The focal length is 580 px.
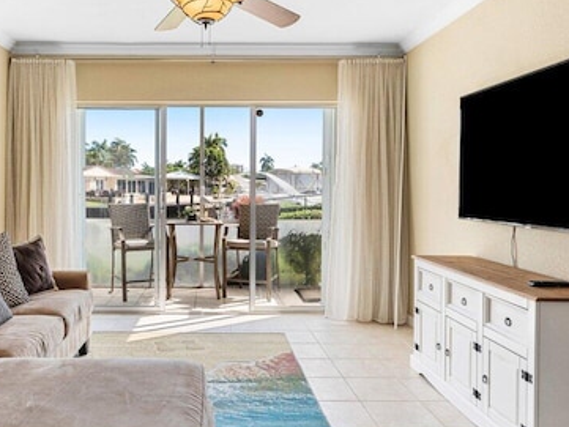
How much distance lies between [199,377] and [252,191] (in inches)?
137

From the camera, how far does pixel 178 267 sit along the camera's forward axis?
5.85 metres

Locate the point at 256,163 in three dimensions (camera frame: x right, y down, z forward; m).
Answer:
(-0.29, -0.50, 5.72)

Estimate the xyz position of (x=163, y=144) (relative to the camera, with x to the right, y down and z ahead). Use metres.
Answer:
(-1.20, -0.68, 5.57)

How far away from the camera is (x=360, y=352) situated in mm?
4599

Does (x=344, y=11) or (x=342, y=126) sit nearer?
(x=344, y=11)

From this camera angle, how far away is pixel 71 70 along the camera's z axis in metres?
5.19

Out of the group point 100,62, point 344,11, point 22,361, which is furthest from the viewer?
point 100,62

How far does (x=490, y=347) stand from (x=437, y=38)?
2.72 metres

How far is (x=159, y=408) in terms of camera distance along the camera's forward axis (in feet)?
6.47

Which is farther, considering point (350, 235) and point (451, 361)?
point (350, 235)

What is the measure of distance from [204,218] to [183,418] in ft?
12.9

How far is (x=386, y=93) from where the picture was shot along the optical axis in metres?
5.55

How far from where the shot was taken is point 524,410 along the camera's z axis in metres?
2.80

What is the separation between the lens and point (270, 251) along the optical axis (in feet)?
19.2

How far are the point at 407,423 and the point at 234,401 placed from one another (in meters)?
0.97

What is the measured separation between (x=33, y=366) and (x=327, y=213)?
12.4ft

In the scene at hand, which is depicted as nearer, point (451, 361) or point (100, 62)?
point (451, 361)

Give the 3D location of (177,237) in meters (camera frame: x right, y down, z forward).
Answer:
(-1.09, 0.24, 5.76)

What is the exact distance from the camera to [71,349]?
3528mm

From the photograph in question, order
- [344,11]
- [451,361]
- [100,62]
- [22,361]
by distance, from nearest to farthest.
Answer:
1. [22,361]
2. [451,361]
3. [344,11]
4. [100,62]

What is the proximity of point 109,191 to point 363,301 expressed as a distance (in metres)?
2.67

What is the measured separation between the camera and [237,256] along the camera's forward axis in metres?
5.89
